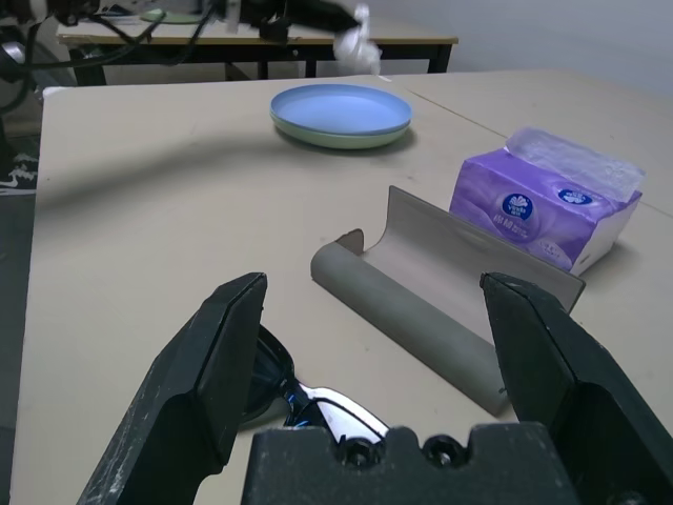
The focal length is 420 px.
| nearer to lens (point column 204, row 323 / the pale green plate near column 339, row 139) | point column 204, row 323 |
